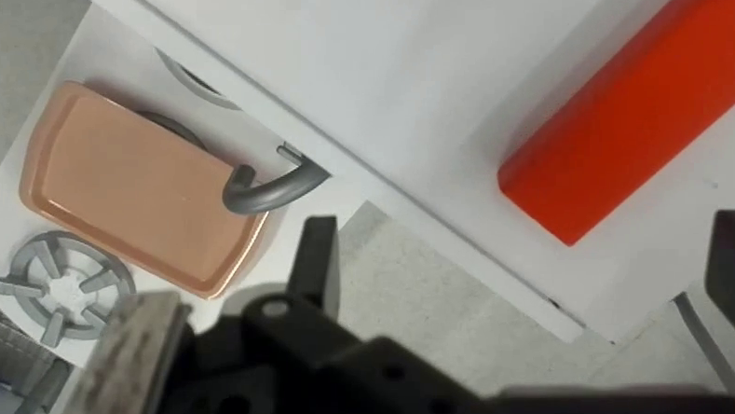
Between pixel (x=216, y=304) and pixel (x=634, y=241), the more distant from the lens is pixel (x=216, y=304).
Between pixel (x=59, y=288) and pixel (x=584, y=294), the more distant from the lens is pixel (x=59, y=288).
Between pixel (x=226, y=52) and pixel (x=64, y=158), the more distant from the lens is pixel (x=64, y=158).
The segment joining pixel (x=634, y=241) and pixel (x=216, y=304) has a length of 56.8 cm.
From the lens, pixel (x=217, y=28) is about 20.1 cm away.
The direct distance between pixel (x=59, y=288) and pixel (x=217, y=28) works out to 61.7 cm.
